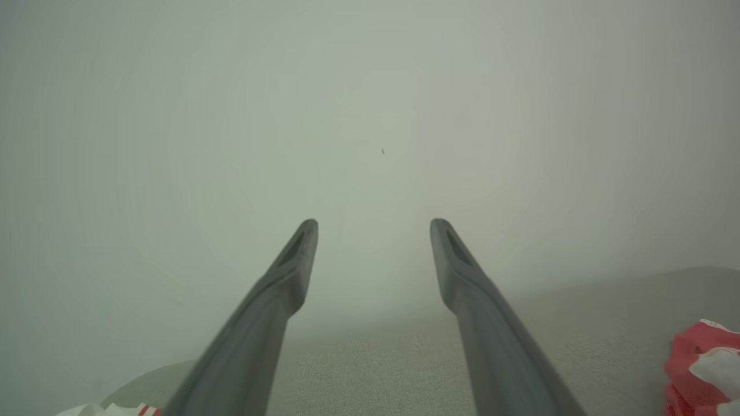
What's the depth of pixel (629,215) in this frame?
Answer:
Roughly 59 cm.
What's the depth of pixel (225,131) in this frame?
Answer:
Roughly 45 cm.
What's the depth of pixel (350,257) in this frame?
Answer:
Roughly 54 cm.
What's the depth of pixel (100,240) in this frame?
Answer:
Roughly 47 cm.
